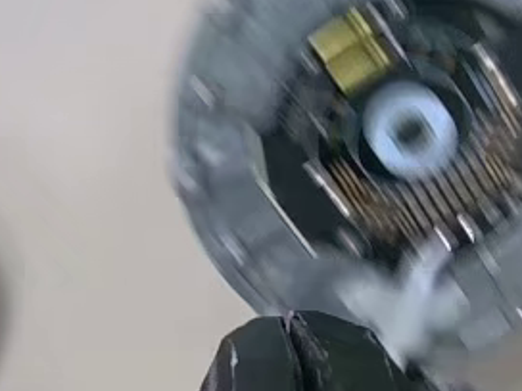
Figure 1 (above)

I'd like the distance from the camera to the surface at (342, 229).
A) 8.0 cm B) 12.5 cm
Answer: B
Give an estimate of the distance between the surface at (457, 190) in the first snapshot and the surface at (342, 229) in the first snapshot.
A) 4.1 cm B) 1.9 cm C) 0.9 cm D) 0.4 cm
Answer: B
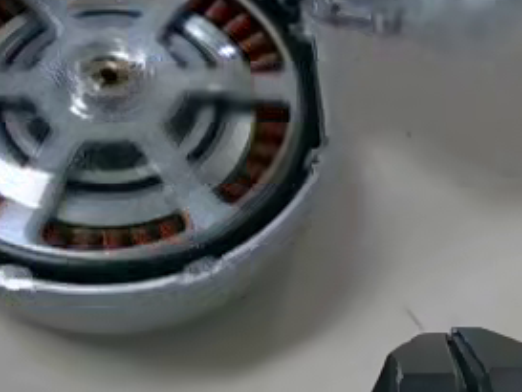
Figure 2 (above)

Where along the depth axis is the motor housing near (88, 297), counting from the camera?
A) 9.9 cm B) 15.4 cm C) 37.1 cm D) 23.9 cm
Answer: B
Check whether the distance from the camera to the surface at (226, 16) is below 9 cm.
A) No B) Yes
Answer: A
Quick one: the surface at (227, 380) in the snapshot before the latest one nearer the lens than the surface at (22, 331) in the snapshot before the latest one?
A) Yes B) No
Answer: A
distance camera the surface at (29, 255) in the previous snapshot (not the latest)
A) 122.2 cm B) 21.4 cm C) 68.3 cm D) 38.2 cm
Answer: B
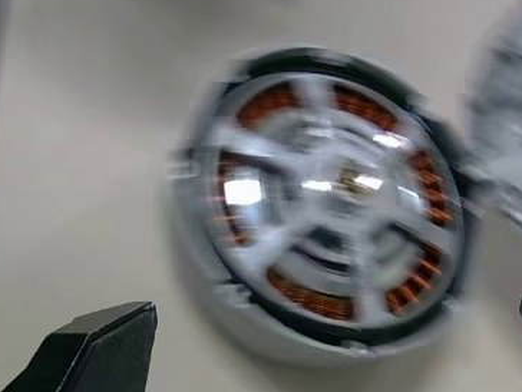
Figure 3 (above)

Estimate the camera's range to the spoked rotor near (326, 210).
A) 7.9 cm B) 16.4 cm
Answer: B
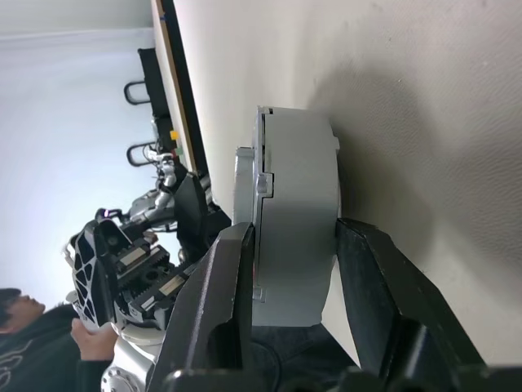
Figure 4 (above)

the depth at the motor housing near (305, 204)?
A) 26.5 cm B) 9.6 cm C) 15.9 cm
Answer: B
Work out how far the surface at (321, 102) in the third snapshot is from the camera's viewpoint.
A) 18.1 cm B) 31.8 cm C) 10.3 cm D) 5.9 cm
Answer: A
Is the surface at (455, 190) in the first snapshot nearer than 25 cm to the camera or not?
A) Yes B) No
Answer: A
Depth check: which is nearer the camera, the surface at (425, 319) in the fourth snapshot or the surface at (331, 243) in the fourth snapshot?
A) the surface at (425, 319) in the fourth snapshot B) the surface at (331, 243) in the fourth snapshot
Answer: A
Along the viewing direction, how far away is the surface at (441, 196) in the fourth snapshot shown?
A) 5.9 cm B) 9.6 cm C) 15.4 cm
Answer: B
